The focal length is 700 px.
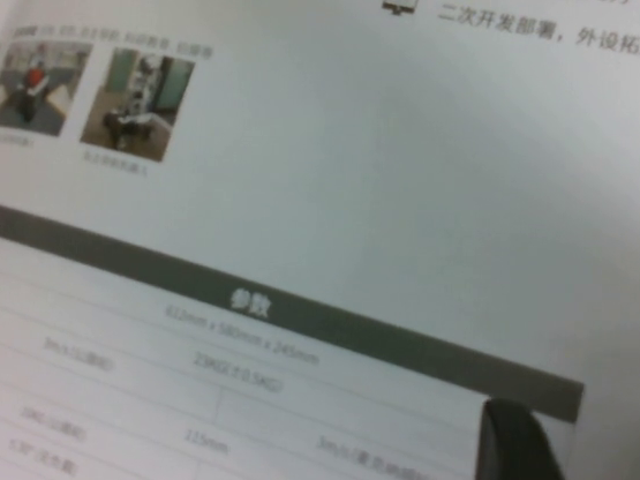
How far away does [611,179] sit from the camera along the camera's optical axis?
0.14 metres

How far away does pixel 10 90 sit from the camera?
7.29 inches

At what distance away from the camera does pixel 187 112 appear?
16.3cm

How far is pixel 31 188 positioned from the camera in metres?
0.17

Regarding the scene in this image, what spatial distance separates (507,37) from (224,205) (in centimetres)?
7.0

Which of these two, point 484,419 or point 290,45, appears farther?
point 290,45

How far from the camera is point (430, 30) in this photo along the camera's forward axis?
0.505ft

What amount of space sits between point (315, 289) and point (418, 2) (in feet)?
0.22

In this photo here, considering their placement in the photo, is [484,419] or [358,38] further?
[358,38]

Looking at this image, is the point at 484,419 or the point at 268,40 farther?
the point at 268,40

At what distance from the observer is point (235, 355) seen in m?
0.14

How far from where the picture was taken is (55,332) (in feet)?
0.52

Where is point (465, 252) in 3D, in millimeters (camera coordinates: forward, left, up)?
(139, -29, -2)

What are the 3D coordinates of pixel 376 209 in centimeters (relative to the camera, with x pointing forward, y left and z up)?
(14.6, -1.2, 0.6)

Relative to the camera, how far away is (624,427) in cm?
12.5

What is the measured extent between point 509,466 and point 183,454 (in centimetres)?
7.6

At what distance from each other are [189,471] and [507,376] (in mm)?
66

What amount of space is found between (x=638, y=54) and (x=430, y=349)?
7.3cm

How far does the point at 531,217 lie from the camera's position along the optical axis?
0.14m

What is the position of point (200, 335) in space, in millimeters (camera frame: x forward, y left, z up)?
(148, 25, -20)
